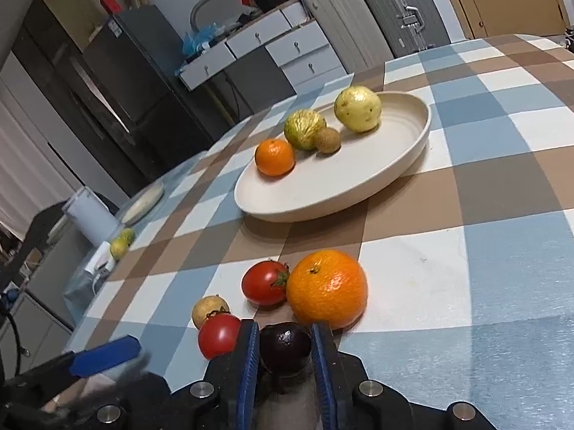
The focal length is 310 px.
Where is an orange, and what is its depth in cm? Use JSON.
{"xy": [325, 288], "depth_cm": 14.1}
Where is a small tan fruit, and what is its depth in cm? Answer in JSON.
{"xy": [208, 306], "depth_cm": 19.6}
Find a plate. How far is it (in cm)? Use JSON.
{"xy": [323, 185], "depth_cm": 26.7}
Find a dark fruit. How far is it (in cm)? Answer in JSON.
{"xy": [284, 342], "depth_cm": 12.2}
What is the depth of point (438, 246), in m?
0.159
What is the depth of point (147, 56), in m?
1.708
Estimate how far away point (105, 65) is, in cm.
179.3
